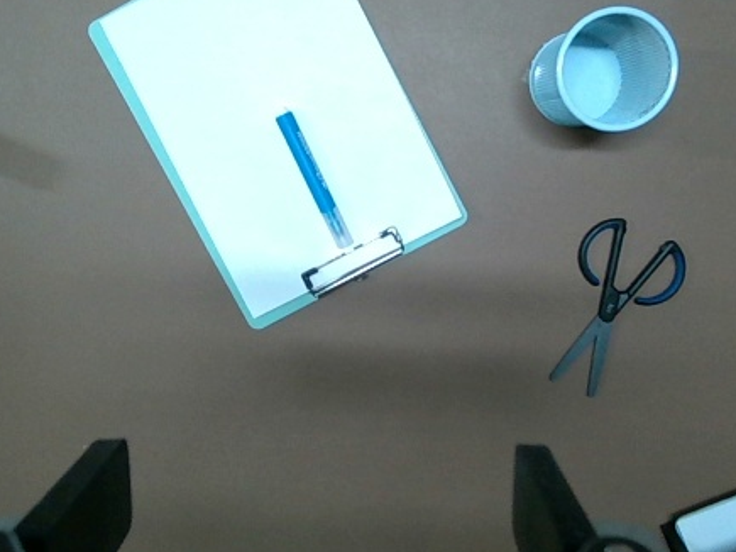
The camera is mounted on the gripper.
[request] Tool tip moves 90 centimeters along its heading. Still short of the blue marker afterwards? Return JSON.
[reply] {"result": false}
[request] The blue marker — how much sideways and how much up or down to line up in cm? Return JSON. Use signs: + is right and down.
[reply] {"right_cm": -3.9, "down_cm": -5.9}
